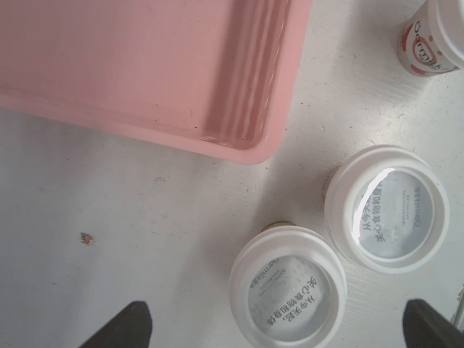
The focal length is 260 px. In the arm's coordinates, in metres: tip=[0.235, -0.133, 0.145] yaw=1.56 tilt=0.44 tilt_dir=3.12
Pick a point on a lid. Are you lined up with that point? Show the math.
Lid: pixel (287, 272)
Going straight down, the gripper lands at: (260, 240)
Error right in the picture ≈ 0.015 m
Error up in the picture ≈ -0.018 m
Picture right, in the arm's axes = (cos(yaw), sin(yaw)) = (cos(1.56), sin(1.56)) = (0.011, 1.000)
Picture up, in the arm's axes = (-sin(yaw), cos(yaw)) = (-1.000, 0.011)
Move = error right × picture right + error up × picture up = 0.015 × (0.011, 1.000) + (-0.018) × (-1.000, 0.011) = (0.018, 0.015) m
Target = tip + move = (0.235, -0.133) + (0.018, 0.015) = (0.253, -0.118) m
Length of the move = √(0.018² + 0.015²) = 0.023 m
Lined up (within 0.02 m)? 0.023 ≥ 0.02, so no
